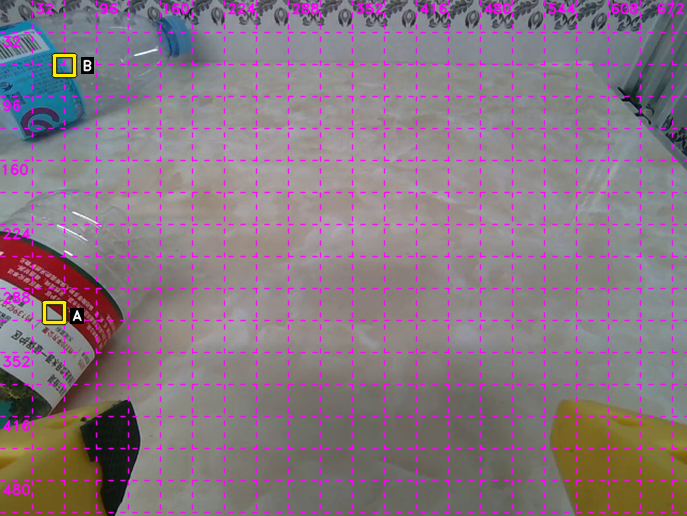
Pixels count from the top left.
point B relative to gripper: 7.8 in left, 2.7 in up, 10.3 in forward
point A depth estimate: 6.0 in
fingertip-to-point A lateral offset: 4.2 in left
